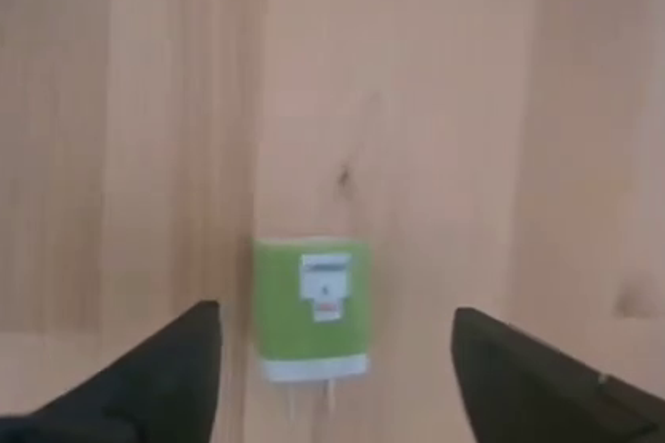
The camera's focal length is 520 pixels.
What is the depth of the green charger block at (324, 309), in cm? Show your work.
Real span ≈ 3.3 cm
Edge pixels: (254, 309), (369, 309)
Apparent span = 369 - 254 = 115 px
Depth = focal length · real span / apparent span = 520 · 3.3 / 115 = 14.9 cm
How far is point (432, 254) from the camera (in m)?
0.180
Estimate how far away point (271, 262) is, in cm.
14.5
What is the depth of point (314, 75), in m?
0.169
